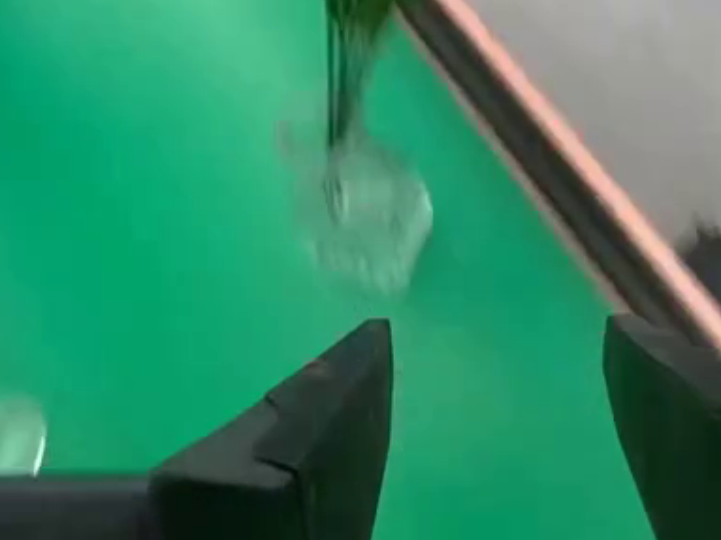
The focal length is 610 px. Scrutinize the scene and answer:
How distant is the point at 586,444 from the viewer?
289 millimetres

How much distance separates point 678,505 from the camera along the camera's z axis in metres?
0.08

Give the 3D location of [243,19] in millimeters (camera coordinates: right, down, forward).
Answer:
(-77, -168, 414)

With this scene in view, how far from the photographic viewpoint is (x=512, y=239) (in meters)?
0.33

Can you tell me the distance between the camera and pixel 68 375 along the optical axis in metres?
0.36

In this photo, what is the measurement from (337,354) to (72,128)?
385 millimetres

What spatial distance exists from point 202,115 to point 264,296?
13.0 centimetres

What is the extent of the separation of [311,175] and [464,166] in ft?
0.30

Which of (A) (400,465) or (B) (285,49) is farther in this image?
(B) (285,49)

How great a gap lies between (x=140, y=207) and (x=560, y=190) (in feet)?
0.81

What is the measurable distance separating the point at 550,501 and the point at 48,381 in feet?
0.90

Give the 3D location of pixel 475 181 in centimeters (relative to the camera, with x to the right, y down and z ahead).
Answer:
(6.6, -5.0, 34.2)

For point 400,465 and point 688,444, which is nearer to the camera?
point 688,444

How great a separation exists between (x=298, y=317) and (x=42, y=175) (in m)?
0.20

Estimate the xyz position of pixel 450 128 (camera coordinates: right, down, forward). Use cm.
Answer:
(5.4, -8.4, 35.5)

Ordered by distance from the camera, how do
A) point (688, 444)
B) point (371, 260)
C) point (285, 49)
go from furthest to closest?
point (285, 49) > point (371, 260) > point (688, 444)

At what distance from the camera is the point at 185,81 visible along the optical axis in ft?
1.34

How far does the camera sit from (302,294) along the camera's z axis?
34.4cm

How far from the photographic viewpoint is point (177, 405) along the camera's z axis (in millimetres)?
339

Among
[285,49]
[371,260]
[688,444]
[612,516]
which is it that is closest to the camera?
[688,444]

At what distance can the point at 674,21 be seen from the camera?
988mm

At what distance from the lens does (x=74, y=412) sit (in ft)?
1.15

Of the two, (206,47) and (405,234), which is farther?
(206,47)
